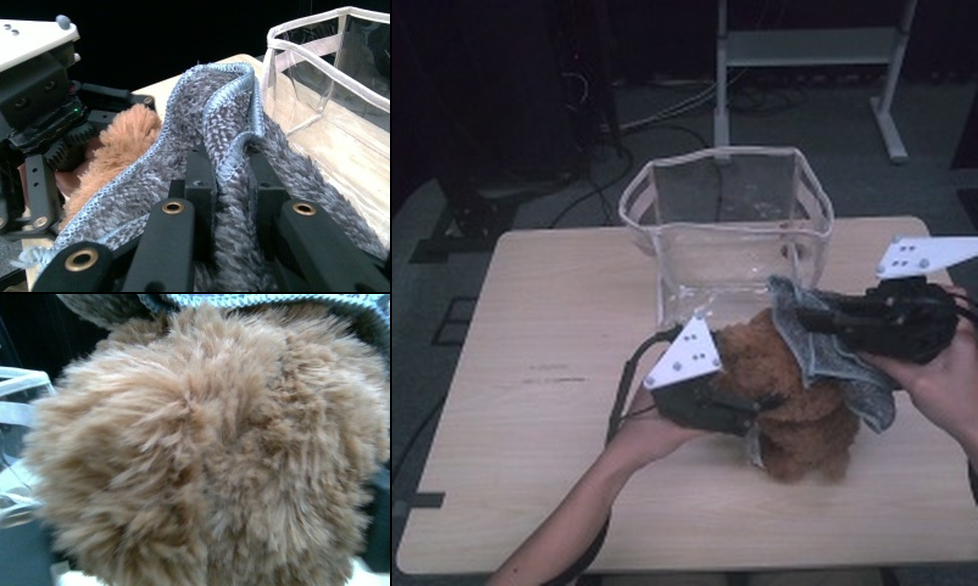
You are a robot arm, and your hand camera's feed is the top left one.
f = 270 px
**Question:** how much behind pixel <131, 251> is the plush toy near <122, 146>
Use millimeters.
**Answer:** 107 mm.

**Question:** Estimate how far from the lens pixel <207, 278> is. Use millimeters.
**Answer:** 73 mm.

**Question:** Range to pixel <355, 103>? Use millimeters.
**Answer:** 505 mm.

